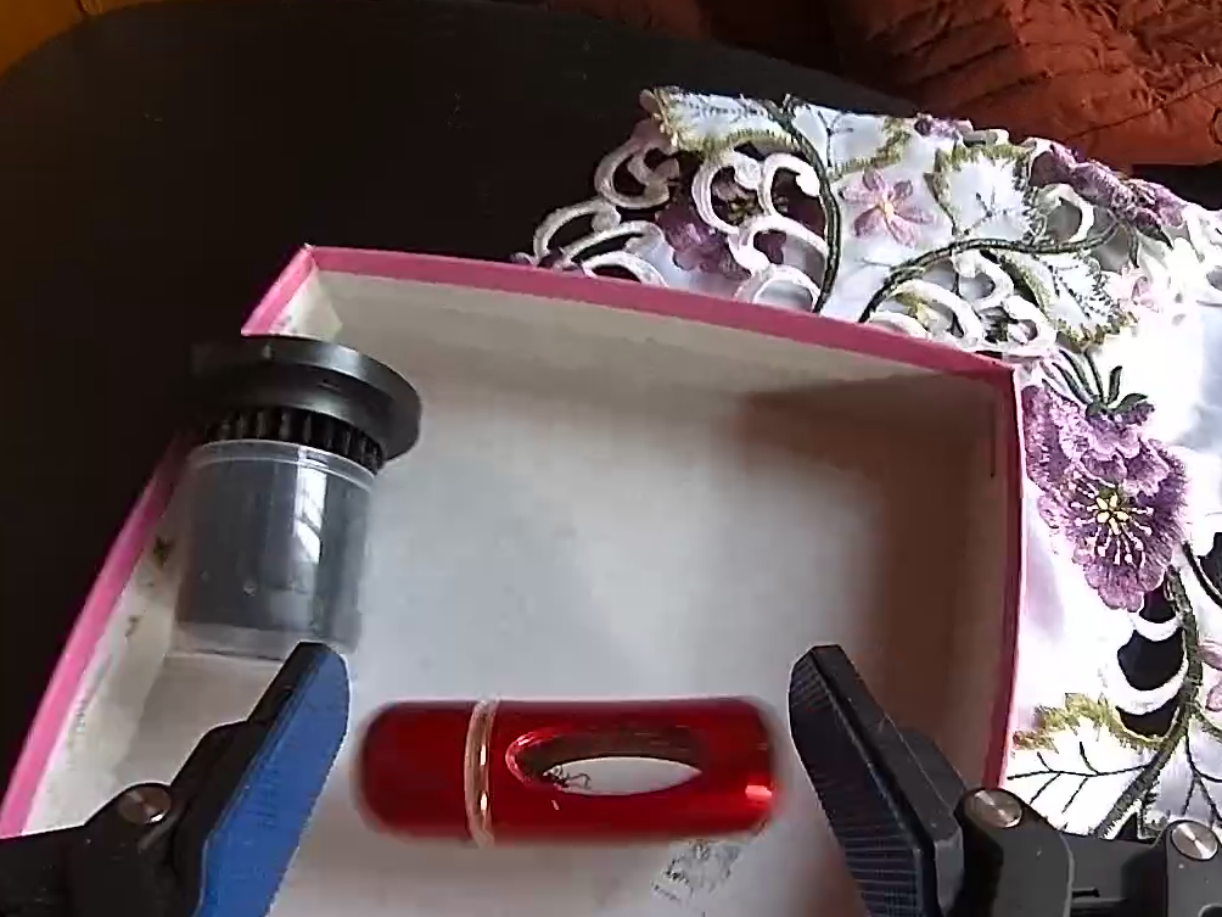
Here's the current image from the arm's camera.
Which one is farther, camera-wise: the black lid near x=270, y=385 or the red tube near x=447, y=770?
The black lid.
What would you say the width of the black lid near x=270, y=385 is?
Around 0.020 m.
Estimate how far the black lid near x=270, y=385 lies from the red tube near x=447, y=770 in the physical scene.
Around 0.086 m.
